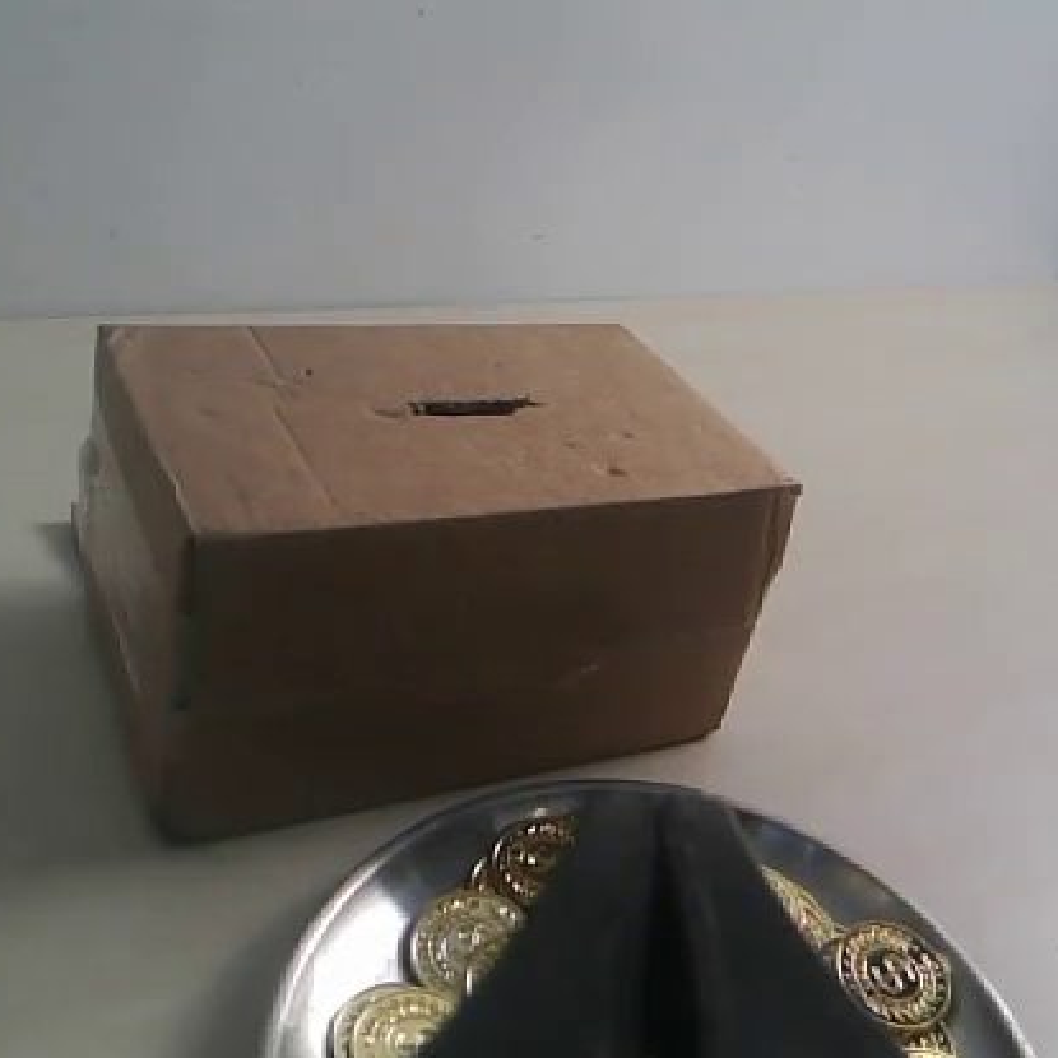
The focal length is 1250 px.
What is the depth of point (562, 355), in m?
0.462
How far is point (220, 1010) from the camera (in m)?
0.320
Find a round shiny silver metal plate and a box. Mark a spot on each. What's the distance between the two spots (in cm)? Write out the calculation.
Round shiny silver metal plate: at (350, 949), depth ≈ 33.3 cm
Box: at (396, 562), depth ≈ 34.3 cm
Difference across the image ≈ 10.3 cm
Depth difference = 34.3 - 33.3 = 1.0 cm
Total distance = sqrt(difference across the image^2 + depth difference^2) = sqrt(10.3^2 + 1.0^2) = 10.3 cm
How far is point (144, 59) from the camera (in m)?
0.608
